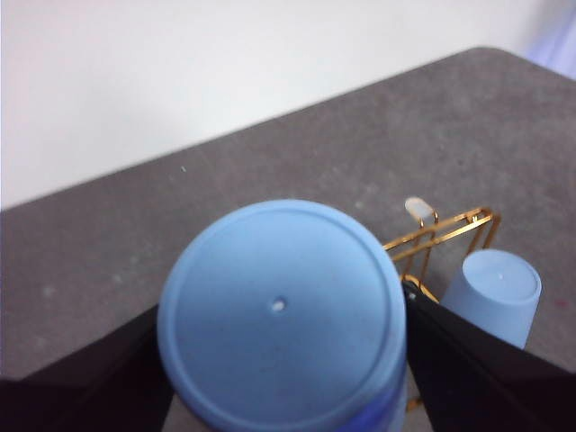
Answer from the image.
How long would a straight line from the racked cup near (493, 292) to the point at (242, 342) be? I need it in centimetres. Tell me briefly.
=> Roughly 27.3 centimeters in a straight line.
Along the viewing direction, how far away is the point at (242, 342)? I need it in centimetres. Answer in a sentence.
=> It's 8.9 centimeters away.
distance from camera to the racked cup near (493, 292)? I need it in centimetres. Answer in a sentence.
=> The depth is 30.8 centimeters.
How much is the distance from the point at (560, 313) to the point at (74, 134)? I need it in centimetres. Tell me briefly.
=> Roughly 66.8 centimeters in a straight line.
